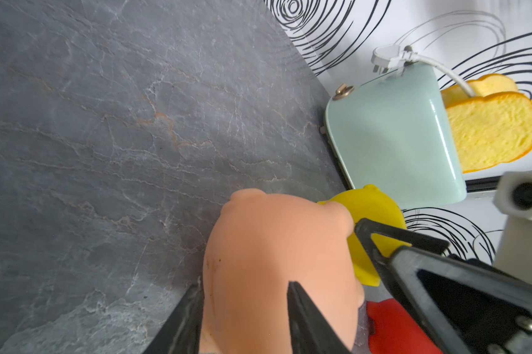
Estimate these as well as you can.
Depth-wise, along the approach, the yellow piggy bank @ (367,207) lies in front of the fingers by 153 mm.
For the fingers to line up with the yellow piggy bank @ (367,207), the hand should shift 156 mm right.
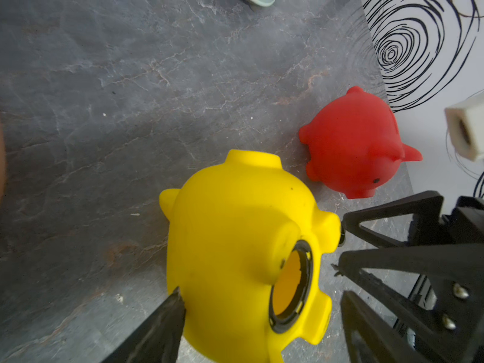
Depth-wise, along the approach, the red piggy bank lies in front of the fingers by 148 mm.
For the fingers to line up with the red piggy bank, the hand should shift 98 mm right.
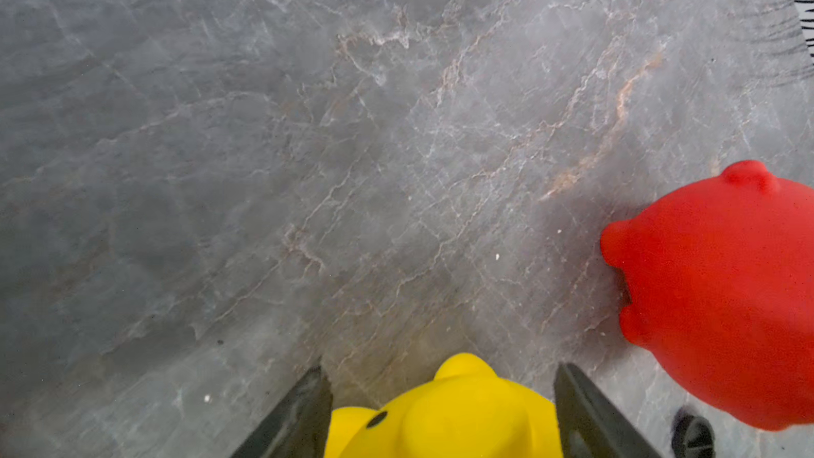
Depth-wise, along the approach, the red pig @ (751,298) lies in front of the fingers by 50 mm.
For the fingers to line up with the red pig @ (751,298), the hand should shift 135 mm right.
